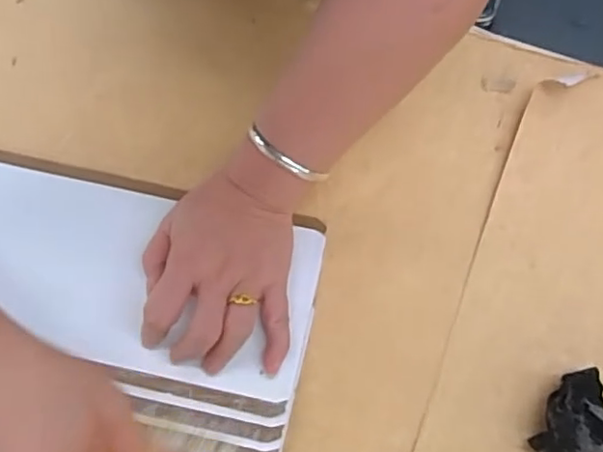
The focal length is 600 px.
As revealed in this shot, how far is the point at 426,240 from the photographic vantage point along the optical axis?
1.407ft

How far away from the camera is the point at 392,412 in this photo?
40.0cm

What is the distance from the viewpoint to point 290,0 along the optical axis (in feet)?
1.55

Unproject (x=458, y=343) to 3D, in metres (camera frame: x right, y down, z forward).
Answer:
(0.109, 0.081, 0.411)

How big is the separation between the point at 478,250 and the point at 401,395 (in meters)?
0.12

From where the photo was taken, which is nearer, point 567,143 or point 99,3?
point 567,143

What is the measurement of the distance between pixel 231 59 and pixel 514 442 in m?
0.34

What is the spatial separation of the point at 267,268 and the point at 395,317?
3.77 inches

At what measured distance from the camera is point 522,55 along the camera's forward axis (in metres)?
0.45

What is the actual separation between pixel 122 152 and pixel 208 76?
8.7 centimetres

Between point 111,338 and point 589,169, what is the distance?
0.35 meters

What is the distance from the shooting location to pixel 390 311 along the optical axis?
0.42 m

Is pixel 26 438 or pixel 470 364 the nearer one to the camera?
pixel 26 438

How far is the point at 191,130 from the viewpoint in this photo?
1.497ft

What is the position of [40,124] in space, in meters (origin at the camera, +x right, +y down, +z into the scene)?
(-0.194, -0.075, 0.457)

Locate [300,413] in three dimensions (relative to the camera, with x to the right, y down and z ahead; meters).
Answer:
(0.000, 0.126, 0.401)

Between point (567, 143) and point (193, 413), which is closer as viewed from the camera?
point (193, 413)

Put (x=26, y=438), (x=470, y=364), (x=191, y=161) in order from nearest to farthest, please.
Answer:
(x=26, y=438) < (x=470, y=364) < (x=191, y=161)

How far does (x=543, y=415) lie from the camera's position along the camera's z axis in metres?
0.39

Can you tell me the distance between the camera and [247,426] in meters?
0.39

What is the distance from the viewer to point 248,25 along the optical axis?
0.47 metres

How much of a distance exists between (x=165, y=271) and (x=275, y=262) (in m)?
0.07

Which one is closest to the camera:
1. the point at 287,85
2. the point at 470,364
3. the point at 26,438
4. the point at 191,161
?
the point at 26,438
